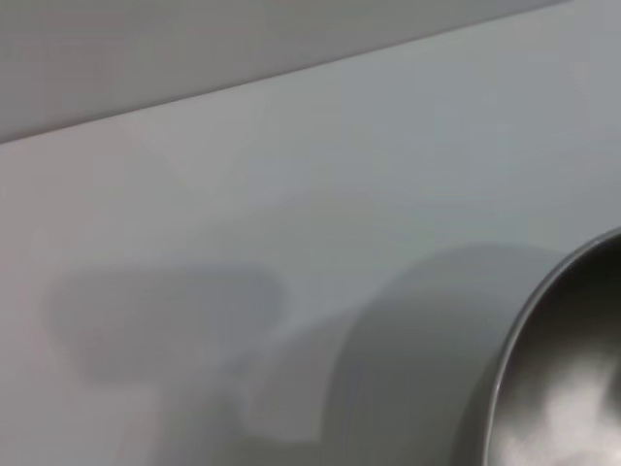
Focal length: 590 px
> Is point (536, 159) nearer the camera than point (403, 276), or is it the reverse?
Point (403, 276)
> Tell me how far into the scene point (332, 244) sits, measured from the camera. Report lengths in centimetres.
Approximately 30.5 centimetres
> Could you estimate how far point (206, 180) is from the camera, in centimetres?
Approximately 31.5 centimetres
> How much distance separates the camera from point (67, 102), in centimetres?
Approximately 30.4 centimetres
> What's the z-distance of point (232, 330) from the camera, in centimetres?
Approximately 27.7 centimetres
> How far is point (332, 244) from point (232, 330), in centimetres?
Approximately 6.9 centimetres
> How far apart are point (403, 276) and point (67, 102) in real space, point to point, in centimetres?
Approximately 19.3 centimetres
> depth from camera for point (182, 272)
Report lengths in centimetres.
Approximately 28.8 centimetres
